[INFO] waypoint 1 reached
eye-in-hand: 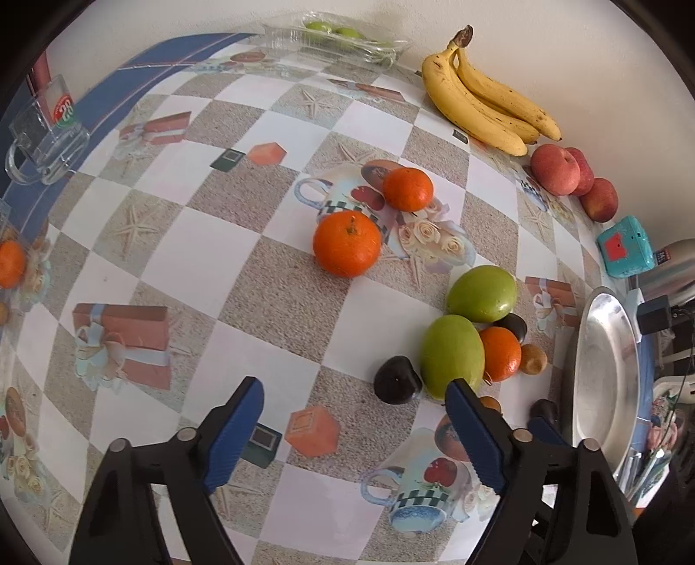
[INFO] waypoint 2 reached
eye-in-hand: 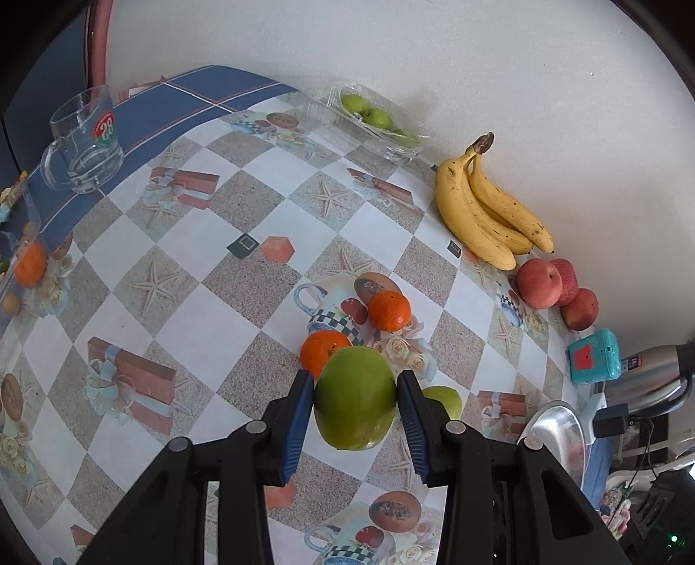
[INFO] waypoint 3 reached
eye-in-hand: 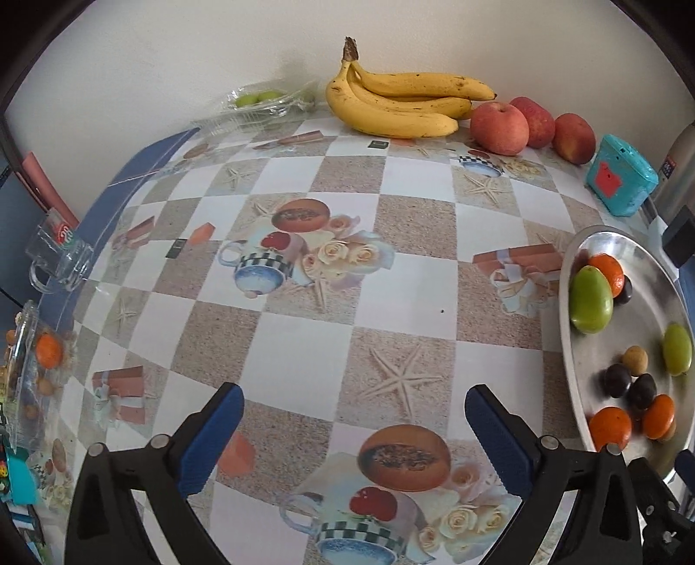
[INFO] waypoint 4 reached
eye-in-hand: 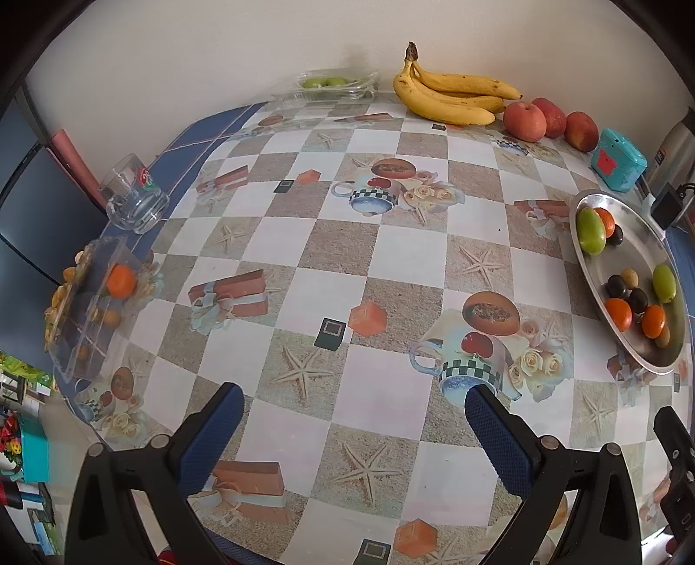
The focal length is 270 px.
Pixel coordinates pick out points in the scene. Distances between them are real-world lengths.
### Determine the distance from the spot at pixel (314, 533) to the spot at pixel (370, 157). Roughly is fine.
40 cm.

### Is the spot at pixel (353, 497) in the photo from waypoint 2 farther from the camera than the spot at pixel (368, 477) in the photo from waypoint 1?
Yes.

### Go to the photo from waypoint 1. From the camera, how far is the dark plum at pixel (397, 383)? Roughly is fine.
14 cm.

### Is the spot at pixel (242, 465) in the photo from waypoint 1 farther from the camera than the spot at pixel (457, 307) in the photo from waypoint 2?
No.

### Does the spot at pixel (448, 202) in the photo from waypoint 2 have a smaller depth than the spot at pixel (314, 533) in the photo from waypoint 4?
No.

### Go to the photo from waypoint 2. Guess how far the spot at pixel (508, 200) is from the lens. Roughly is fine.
31 cm.

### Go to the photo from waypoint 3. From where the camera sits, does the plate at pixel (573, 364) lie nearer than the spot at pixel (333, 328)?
Yes.

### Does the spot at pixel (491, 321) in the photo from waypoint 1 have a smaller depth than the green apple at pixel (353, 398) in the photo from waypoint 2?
No.

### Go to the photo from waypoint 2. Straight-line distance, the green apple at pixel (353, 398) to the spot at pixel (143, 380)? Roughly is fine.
17 cm.

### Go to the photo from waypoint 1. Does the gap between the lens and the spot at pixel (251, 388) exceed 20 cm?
No.

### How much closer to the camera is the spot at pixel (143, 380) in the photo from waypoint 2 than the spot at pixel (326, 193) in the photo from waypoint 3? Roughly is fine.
8 cm.

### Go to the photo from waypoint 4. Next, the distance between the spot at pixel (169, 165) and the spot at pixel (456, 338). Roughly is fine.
62 cm.

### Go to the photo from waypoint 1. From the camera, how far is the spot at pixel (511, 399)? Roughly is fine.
17 cm.

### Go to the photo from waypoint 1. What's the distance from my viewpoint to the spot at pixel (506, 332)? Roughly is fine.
15 cm.

